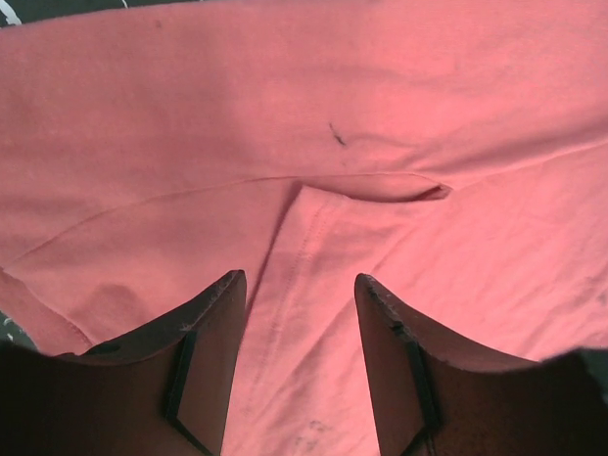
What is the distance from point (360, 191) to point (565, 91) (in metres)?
0.145

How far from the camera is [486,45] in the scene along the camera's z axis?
8.07 inches

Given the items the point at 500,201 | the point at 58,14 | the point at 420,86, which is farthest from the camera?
the point at 500,201

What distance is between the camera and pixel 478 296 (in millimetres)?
254

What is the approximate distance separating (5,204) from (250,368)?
0.145 metres

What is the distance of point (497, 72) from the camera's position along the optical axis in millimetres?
211

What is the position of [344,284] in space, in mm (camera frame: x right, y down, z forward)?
(23, 32, 217)

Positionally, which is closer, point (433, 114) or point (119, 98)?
point (119, 98)

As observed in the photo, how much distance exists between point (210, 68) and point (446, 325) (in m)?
0.210

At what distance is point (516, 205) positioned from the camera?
0.244 meters

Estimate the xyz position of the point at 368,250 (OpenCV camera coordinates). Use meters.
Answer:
(0.036, 0.013, 0.213)

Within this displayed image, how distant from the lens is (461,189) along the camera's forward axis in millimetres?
226

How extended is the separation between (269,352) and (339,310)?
4.6cm

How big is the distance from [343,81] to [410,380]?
0.493 feet

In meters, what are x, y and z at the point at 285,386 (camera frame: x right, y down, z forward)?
(-0.011, 0.097, 0.232)

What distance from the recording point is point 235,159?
185 mm

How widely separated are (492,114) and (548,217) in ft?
0.294

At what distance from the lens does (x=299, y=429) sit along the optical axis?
24.1 centimetres

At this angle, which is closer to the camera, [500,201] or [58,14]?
[58,14]

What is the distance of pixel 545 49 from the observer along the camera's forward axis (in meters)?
0.217

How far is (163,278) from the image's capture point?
19.1cm

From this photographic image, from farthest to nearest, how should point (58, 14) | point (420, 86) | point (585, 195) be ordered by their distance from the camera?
point (585, 195)
point (420, 86)
point (58, 14)

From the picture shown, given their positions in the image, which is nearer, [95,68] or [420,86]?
[95,68]
